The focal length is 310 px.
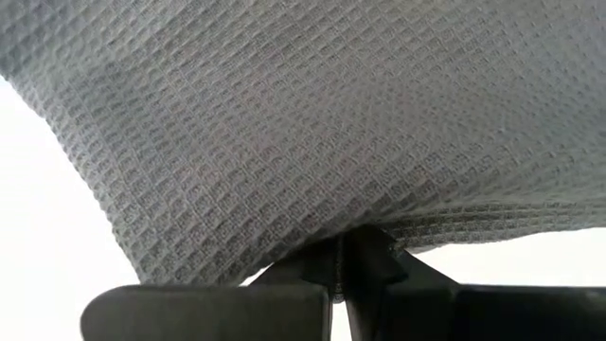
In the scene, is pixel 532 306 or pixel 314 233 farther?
pixel 314 233

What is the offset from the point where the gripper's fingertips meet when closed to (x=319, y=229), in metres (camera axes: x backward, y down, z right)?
(0.029, -0.004, -0.006)

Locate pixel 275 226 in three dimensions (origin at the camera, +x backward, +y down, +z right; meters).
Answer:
(-0.080, 0.014, -0.008)

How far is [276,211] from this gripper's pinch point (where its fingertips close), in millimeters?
34

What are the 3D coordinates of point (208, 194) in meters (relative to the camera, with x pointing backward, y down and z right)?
(-0.084, 0.006, -0.026)

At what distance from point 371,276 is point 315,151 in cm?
3.8

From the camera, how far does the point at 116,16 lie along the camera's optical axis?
0.097 m

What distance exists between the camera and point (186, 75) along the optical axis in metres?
0.098

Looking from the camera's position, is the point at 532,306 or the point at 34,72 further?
the point at 34,72

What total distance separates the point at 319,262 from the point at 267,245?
0.059 ft

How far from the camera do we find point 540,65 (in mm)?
101

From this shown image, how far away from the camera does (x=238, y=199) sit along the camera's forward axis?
3.26 inches

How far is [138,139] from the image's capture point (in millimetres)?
91

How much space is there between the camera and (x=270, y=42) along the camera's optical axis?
99 mm

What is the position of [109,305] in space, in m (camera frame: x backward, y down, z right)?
(-0.035, 0.015, -0.023)

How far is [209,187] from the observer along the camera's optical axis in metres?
0.085

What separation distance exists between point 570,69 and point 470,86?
1.33 inches

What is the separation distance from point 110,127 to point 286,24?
63 mm

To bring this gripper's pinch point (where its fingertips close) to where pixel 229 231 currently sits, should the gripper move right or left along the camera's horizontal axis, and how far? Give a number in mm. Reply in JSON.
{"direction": "left", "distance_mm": 30}

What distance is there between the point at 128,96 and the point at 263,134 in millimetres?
46

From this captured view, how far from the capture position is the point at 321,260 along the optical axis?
0.224 feet

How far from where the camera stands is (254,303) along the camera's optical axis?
1.36 inches

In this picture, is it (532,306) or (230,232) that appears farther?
(230,232)

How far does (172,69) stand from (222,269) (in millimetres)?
65
